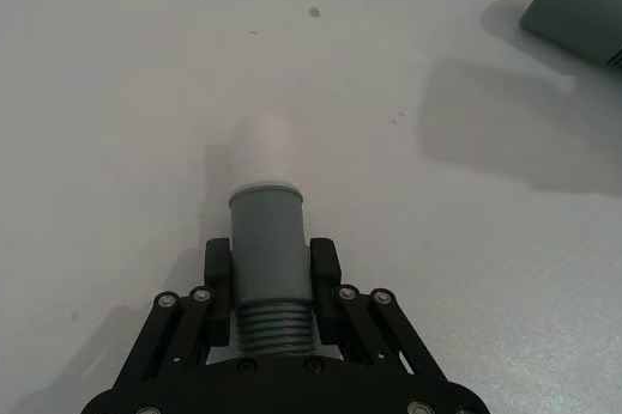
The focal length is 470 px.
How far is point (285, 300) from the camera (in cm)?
14.1
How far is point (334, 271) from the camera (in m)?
0.148
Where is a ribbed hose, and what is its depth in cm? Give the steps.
Pixel: (271, 327)
Edge pixels: (239, 329), (313, 327)
Apparent size = sqrt((313 - 239)**2 + (329 - 327)**2) = 74 px
Physical size ~ 2.3 cm
Distance from the camera = focal length * physical size / apparent size = 470 * 2.3 / 74 = 14.6 cm
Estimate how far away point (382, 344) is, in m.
0.121
